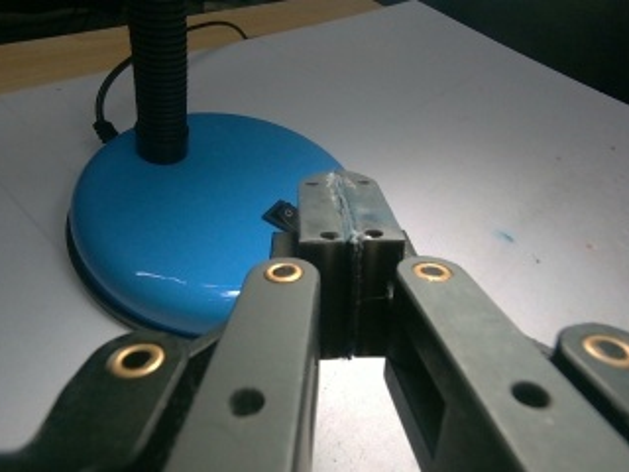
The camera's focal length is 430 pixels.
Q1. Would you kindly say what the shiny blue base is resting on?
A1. The blue base is resting on a pale grey tabletop.

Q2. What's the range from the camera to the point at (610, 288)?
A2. around 24.8 centimeters

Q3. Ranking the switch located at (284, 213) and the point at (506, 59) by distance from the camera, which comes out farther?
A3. the point at (506, 59)

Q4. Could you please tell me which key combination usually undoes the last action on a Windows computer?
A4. Ctrl + Z.

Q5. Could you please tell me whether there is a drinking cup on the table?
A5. No, there isn't.

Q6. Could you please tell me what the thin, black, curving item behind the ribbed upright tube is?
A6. A power cord.

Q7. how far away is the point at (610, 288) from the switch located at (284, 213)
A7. around 19.8 centimeters

